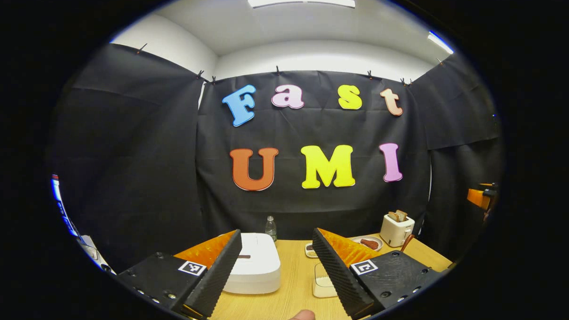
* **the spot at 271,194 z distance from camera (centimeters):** 88.0
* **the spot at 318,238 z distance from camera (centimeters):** 12.8
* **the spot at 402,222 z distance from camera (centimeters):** 49.9
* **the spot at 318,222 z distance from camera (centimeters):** 83.9
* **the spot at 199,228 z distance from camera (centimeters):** 78.6
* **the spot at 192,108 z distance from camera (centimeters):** 85.6
